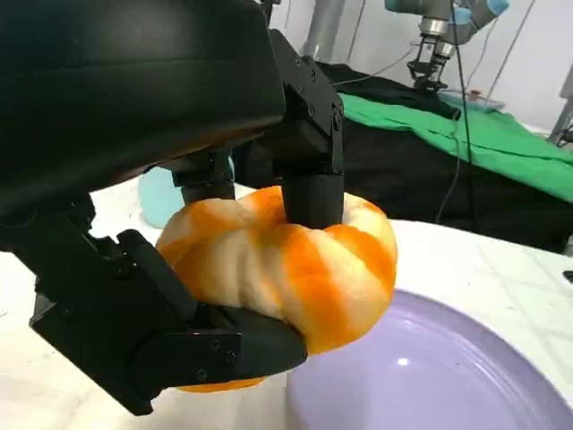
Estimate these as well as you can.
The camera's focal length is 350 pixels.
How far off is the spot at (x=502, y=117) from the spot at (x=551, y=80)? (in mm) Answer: I get 807 millimetres.
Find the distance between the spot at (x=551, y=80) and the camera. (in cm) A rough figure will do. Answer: The camera is 178 centimetres from the spot at (x=551, y=80).
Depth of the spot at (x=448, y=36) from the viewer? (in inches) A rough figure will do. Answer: Approximately 41 inches.
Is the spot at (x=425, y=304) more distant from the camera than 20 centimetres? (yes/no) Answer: Yes
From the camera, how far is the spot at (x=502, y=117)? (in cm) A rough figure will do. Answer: It's about 129 centimetres away.
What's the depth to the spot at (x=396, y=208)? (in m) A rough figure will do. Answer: About 0.75 metres.
